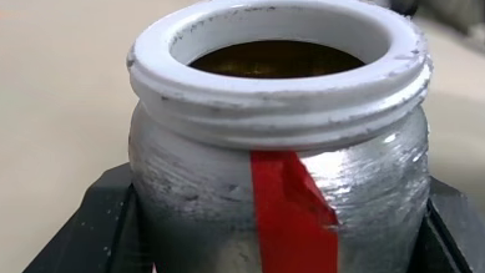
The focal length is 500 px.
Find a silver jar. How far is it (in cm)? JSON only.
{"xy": [282, 185], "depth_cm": 6.0}
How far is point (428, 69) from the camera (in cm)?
6.6
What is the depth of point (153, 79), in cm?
6.4
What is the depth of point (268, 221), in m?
0.062
